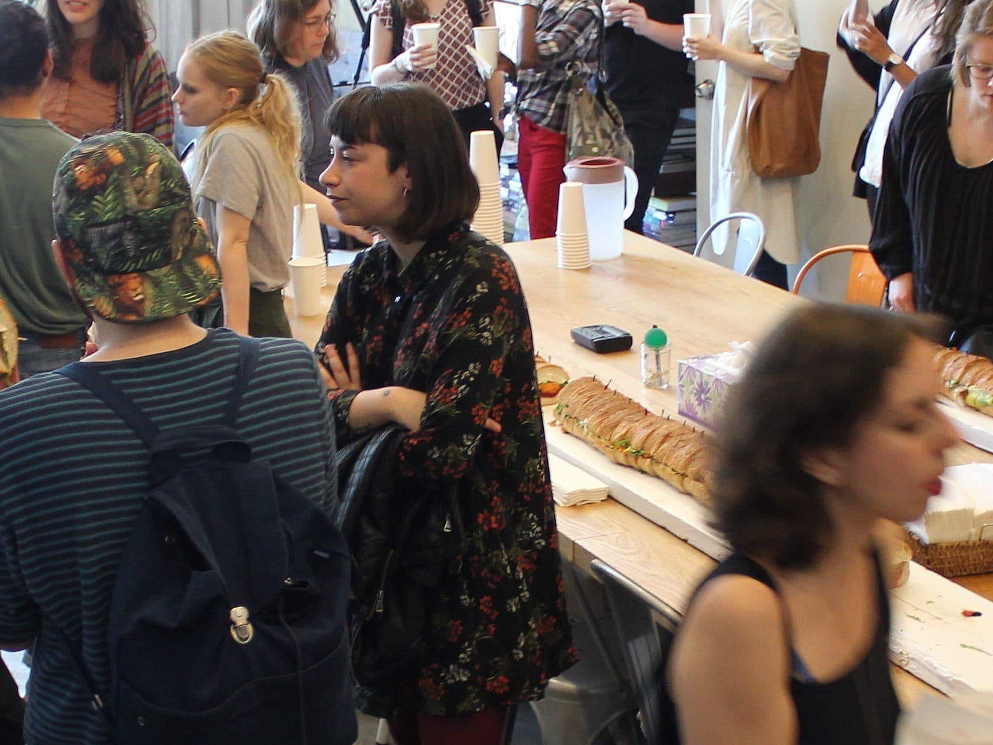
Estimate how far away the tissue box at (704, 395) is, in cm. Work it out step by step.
Opposite edges: (711, 354), (711, 430)
Actual size ~ 14.7 cm
Size in the image = 430 - 354 = 76 px
Focal length ~ 1780 px
Distance from the camera = focal length * actual size / size in the image = 1780 * 14.7 / 76 = 344.3 cm
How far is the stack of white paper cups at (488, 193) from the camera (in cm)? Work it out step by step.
Opposite edges: (486, 130), (489, 241)
Actual size ~ 31.6 cm
Size in the image = sqrt((489 - 486)**2 + (241 - 130)**2) = 111 px
Distance from the camera = focal length * actual size / size in the image = 1780 * 31.6 / 111 = 506.7 cm
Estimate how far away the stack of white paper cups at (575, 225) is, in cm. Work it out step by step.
Opposite edges: (570, 182), (574, 269)
Actual size ~ 24.3 cm
Size in the image = sqrt((574 - 570)**2 + (269 - 182)**2) = 87 px
Distance from the camera = focal length * actual size / size in the image = 1780 * 24.3 / 87 = 497.2 cm
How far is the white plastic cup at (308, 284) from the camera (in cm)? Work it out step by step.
Opposite edges: (306, 259), (309, 318)
Actual size ~ 15.2 cm
Size in the image = sqrt((309 - 306)**2 + (318 - 259)**2) = 59 px
Distance from the camera = focal length * actual size / size in the image = 1780 * 15.2 / 59 = 458.6 cm
